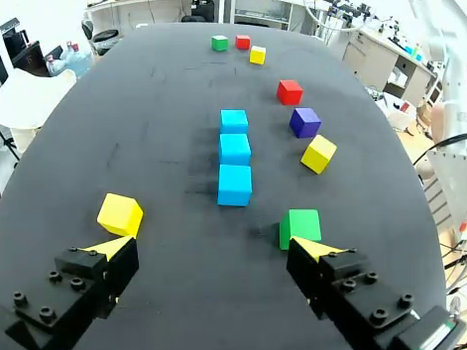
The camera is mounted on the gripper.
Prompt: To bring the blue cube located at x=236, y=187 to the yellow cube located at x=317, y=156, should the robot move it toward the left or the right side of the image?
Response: Right.

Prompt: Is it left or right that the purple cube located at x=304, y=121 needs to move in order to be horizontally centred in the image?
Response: Left.

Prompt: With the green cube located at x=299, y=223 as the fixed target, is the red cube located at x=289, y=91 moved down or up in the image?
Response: Down.

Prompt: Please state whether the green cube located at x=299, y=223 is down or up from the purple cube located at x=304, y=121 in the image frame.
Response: Down.

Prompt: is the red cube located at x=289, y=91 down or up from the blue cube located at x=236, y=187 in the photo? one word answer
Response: Up.

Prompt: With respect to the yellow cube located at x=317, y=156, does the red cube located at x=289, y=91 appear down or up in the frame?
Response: Up.

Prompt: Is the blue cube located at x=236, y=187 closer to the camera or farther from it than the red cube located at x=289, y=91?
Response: Closer.

